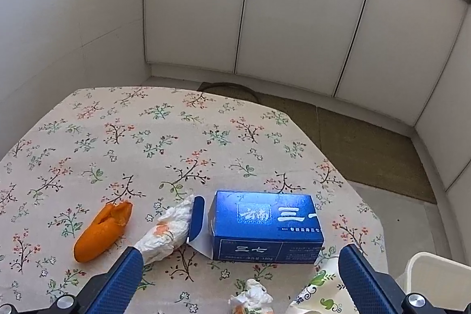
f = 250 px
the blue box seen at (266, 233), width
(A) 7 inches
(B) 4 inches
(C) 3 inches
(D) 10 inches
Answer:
(C) 3 inches
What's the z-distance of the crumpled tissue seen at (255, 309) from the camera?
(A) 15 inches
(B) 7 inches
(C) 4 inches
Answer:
(B) 7 inches
